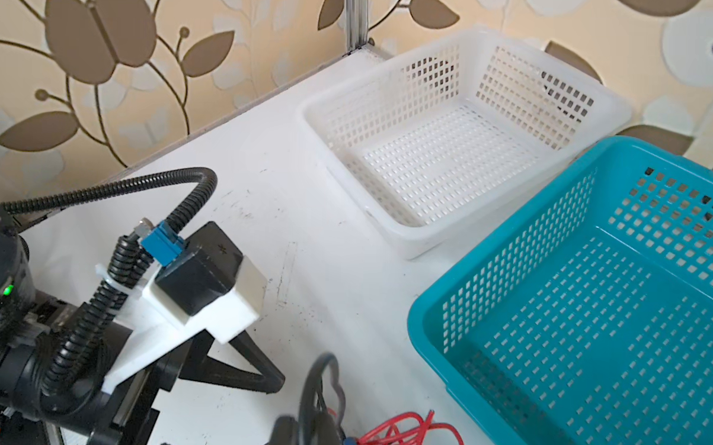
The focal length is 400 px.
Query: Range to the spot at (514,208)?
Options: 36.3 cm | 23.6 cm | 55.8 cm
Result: 55.8 cm
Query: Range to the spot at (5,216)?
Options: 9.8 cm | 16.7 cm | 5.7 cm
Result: 16.7 cm
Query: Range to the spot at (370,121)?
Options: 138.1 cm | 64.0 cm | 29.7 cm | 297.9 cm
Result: 64.0 cm
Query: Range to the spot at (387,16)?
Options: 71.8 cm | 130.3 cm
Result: 71.8 cm
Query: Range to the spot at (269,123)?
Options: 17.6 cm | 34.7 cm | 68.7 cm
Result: 68.7 cm
